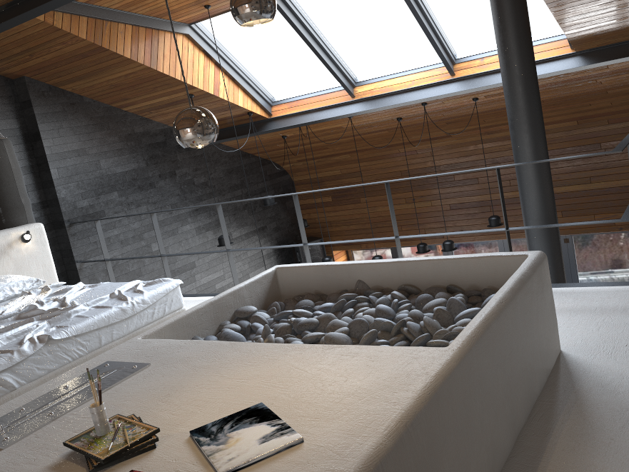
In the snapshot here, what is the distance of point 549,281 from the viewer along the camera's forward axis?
3378 millimetres

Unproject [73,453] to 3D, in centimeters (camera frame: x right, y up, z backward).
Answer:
(-80, -72, -215)

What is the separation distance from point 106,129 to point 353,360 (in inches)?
255

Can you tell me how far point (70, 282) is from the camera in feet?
25.1

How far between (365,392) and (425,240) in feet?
27.0

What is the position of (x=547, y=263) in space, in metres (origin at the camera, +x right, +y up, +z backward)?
(1.25, -0.15, -3.38)

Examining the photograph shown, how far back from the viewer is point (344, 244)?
11034 mm

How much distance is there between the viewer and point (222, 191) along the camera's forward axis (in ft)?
31.8

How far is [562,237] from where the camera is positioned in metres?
9.45

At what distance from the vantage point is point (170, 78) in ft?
23.5

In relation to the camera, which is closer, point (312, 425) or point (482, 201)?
point (312, 425)

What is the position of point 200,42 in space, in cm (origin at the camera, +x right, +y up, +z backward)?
(-134, 229, -748)

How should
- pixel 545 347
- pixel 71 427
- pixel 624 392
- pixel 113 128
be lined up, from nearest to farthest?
1. pixel 71 427
2. pixel 624 392
3. pixel 545 347
4. pixel 113 128

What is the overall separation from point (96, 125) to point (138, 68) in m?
1.33

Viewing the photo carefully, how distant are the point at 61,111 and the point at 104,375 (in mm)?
5487

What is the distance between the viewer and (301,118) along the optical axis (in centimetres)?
825

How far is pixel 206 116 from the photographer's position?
79.1 inches

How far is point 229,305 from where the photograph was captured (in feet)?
12.9

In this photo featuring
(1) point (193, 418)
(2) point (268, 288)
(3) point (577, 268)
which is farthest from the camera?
(3) point (577, 268)

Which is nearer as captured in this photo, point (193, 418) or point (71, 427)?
point (193, 418)

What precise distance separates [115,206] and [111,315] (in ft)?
14.5

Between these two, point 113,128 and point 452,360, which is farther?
point 113,128

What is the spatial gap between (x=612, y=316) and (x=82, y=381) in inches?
118
